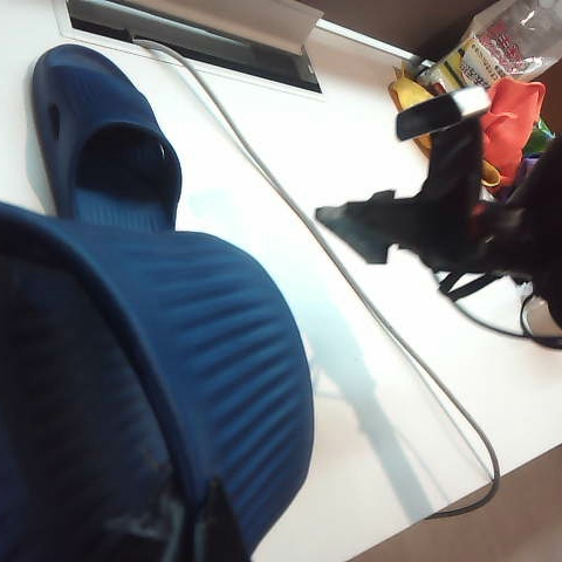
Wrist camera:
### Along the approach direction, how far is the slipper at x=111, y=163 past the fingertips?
~16.3 in

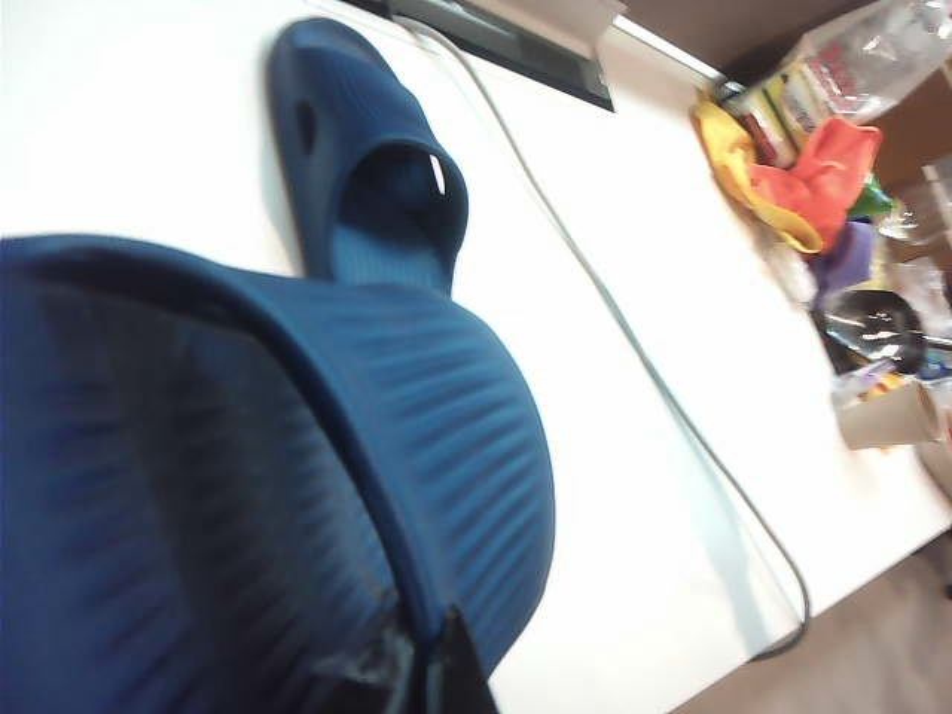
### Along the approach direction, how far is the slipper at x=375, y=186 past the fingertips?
~15.3 in

